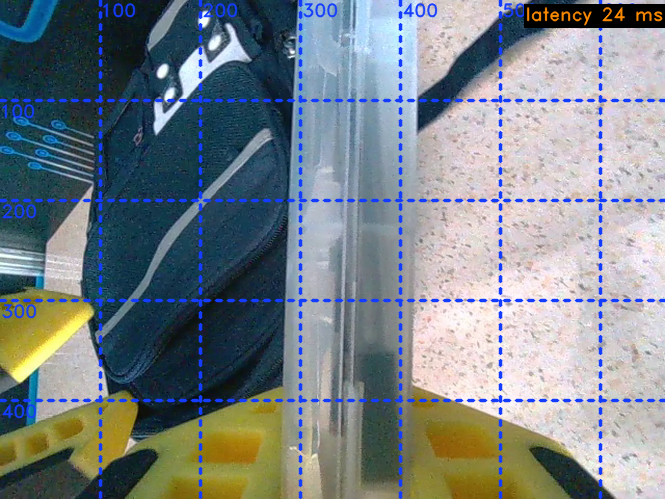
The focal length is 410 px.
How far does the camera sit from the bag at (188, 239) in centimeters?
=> 26.4 centimetres.
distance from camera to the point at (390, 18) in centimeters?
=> About 6.8 centimetres from the camera.
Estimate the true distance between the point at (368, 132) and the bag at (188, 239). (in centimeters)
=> I'd say 22.4 centimetres.
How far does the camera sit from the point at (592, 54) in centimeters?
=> About 20.5 centimetres.
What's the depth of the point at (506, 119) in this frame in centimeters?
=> Close to 22.9 centimetres.
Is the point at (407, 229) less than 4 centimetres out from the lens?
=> no
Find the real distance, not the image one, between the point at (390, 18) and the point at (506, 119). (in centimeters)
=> Roughly 18.8 centimetres.
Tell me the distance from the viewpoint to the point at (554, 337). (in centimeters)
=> Looks like 19.7 centimetres.
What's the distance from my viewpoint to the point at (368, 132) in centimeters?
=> The depth is 6.5 centimetres.
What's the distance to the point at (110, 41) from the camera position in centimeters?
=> It's 48.1 centimetres away.
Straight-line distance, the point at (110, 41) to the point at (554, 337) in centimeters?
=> I'd say 55.5 centimetres.
